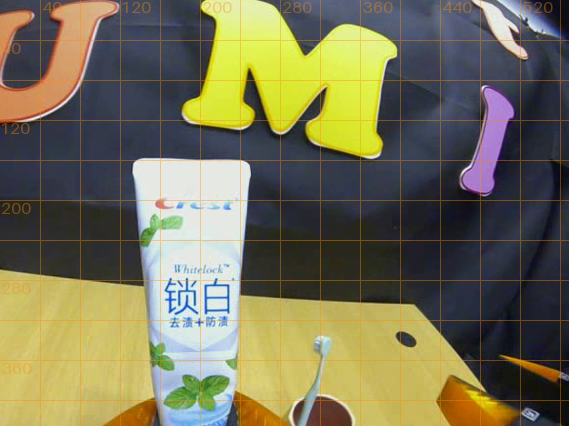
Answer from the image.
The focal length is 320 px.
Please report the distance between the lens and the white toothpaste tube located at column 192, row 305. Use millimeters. ~89 mm.
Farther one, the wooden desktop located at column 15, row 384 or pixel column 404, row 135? Pixel column 404, row 135.
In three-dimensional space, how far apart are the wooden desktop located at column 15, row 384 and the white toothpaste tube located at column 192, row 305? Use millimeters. ~369 mm.
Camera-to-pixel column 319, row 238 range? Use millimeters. ~601 mm.
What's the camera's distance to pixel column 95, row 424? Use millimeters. ~220 mm.
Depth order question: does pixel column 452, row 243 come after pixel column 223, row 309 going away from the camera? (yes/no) Yes.
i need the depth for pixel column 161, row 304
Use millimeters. ~86 mm.
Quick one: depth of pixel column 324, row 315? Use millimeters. ~602 mm.
